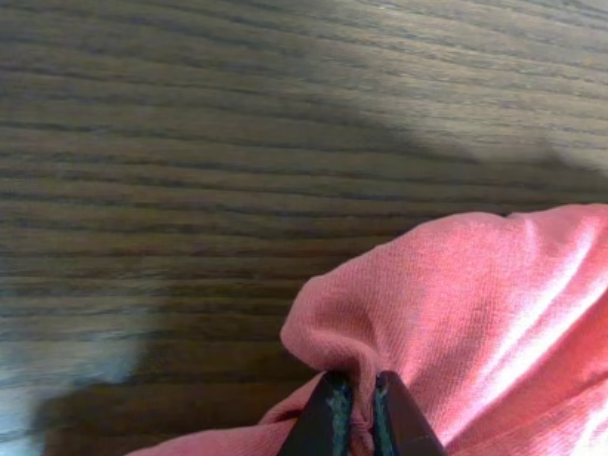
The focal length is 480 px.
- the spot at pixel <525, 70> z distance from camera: 16 cm.
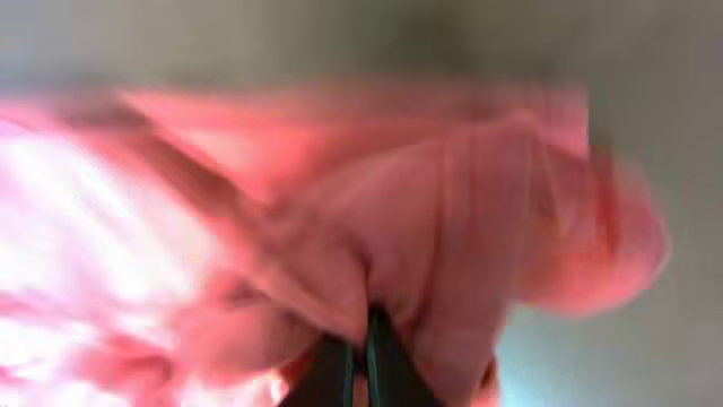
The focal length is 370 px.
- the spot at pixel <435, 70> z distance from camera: 16 cm.
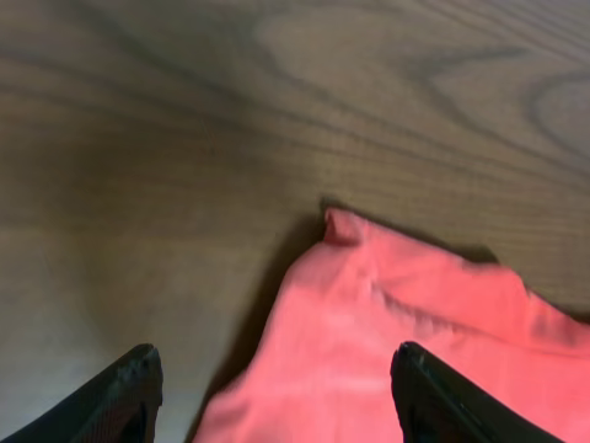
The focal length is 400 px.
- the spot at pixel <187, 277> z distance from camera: 18 cm.
